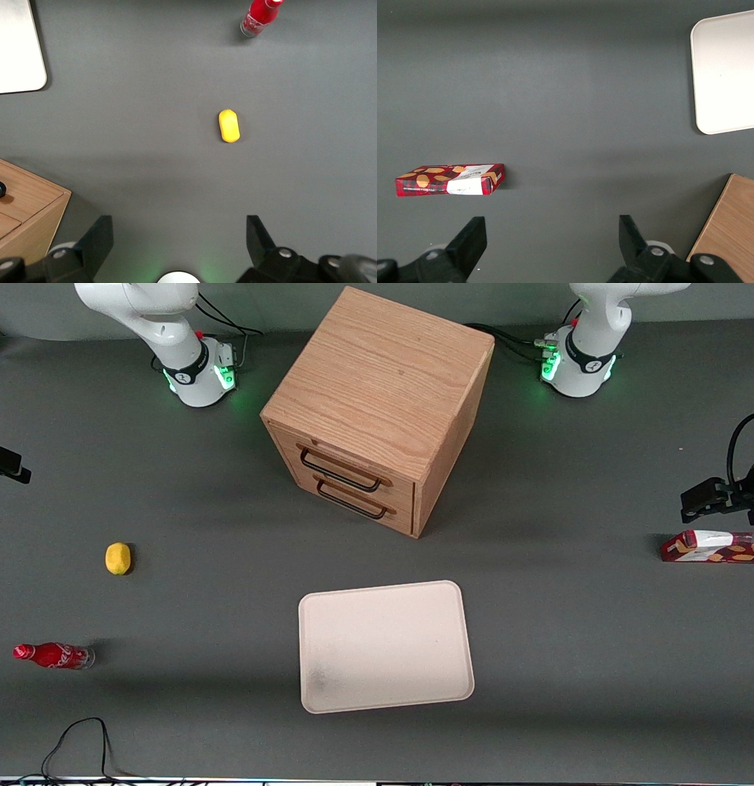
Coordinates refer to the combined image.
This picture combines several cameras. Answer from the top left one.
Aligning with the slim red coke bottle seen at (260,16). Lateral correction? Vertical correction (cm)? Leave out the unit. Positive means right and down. (13.3, -24.4)
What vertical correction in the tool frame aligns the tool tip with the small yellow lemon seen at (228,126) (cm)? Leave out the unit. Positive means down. -4.0
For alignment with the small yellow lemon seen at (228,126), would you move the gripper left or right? right
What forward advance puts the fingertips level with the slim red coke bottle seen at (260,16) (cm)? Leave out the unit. 28.3
